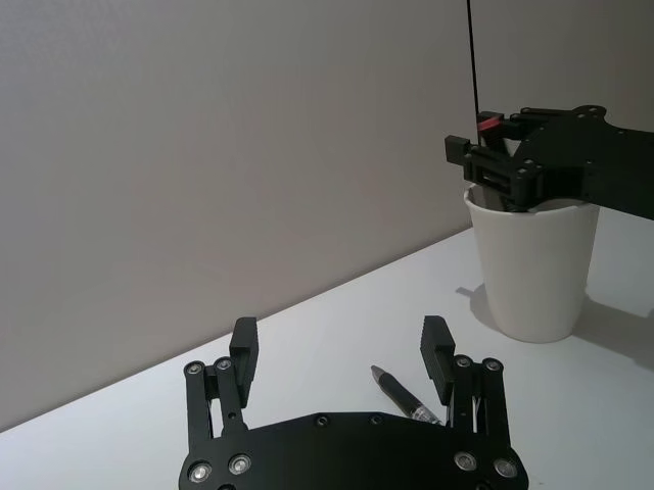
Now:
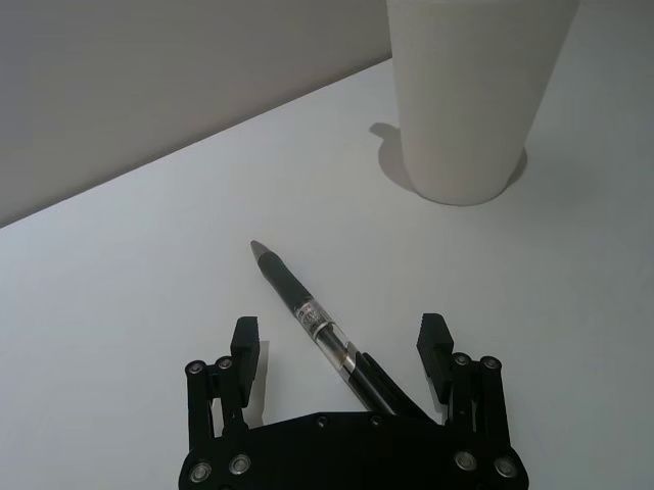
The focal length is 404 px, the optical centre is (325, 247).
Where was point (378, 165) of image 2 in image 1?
[470, 314]
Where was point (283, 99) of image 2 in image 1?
[394, 263]
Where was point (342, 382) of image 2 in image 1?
hidden
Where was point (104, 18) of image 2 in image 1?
[287, 222]
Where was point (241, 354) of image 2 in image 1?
on the gripper
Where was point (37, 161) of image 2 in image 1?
[232, 308]
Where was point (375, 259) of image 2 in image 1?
hidden
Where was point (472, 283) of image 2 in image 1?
[548, 402]
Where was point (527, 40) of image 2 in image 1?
[560, 239]
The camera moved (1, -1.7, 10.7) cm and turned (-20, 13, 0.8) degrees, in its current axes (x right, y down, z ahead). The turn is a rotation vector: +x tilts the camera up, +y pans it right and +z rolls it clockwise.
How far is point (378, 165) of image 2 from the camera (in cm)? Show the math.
In image 1: (470, 314)
Lens distortion: small
With the camera's turn undone = (470, 314) rotated by (20, -13, -0.8) degrees = (372, 170)
Disparity in x = 372 - 378 = -6 px, too small to triangulate
Depth by eye ≈ 26.4 cm
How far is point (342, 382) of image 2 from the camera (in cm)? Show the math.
In image 1: hidden, so can't triangulate
Depth by eye ≈ 16.6 cm
